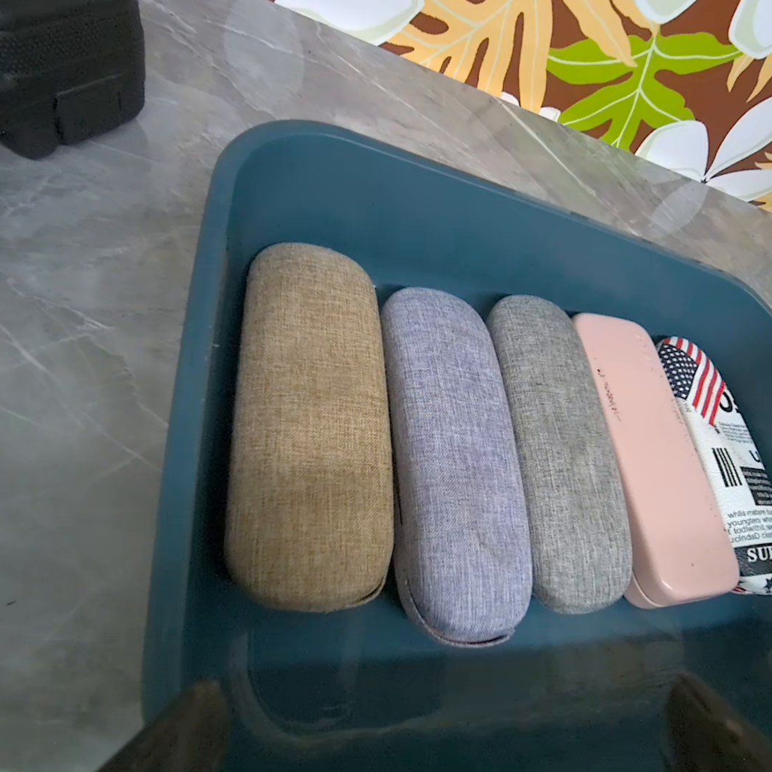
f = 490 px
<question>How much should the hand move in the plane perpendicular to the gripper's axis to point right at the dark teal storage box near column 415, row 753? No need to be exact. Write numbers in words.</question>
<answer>left one centimetre and down nine centimetres</answer>
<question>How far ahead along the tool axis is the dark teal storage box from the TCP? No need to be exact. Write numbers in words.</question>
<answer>five centimetres</answer>
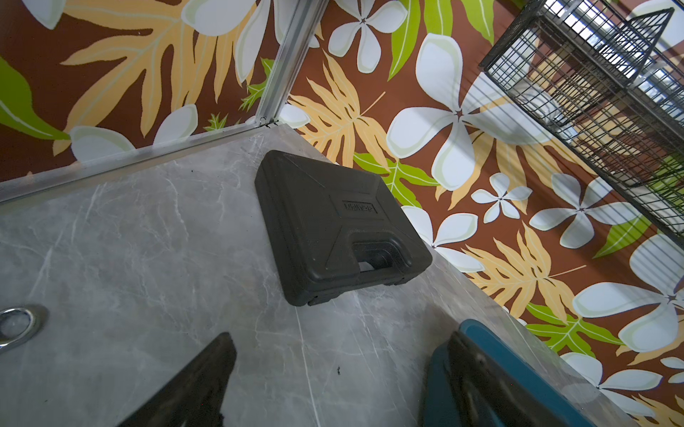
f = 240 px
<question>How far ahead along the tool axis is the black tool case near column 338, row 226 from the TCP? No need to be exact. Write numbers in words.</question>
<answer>eighteen centimetres</answer>
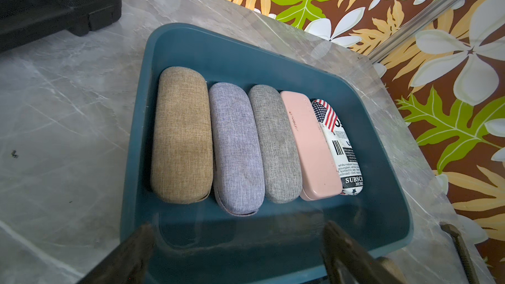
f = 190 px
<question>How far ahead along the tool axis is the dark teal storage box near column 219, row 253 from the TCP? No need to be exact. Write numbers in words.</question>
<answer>five centimetres</answer>
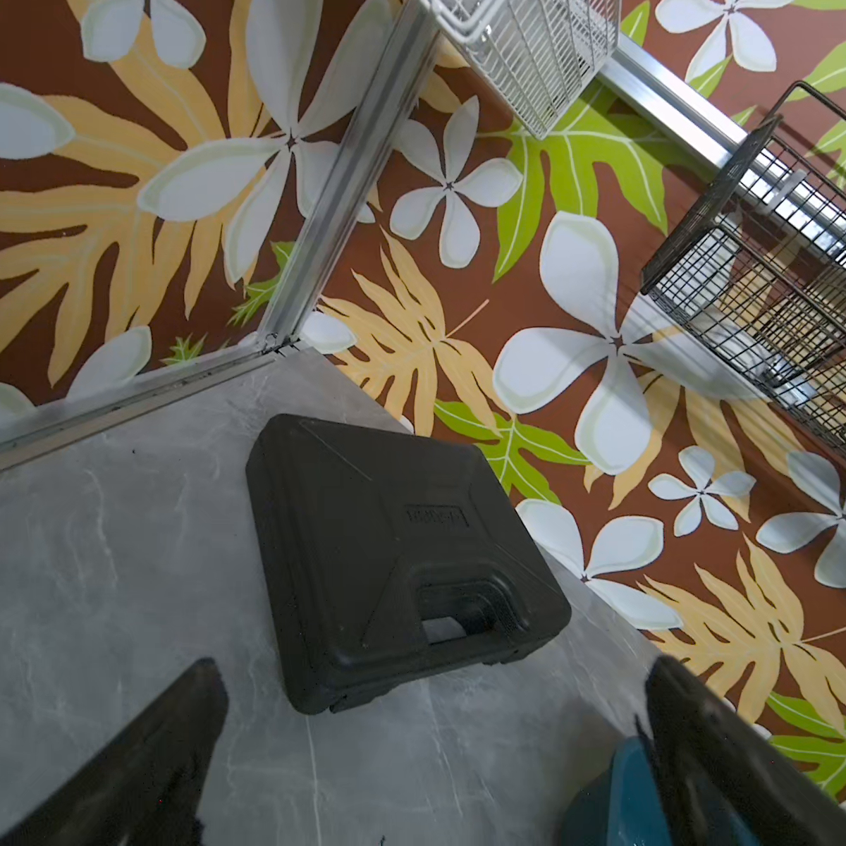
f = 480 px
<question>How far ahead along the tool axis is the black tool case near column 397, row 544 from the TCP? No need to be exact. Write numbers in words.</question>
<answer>nineteen centimetres</answer>
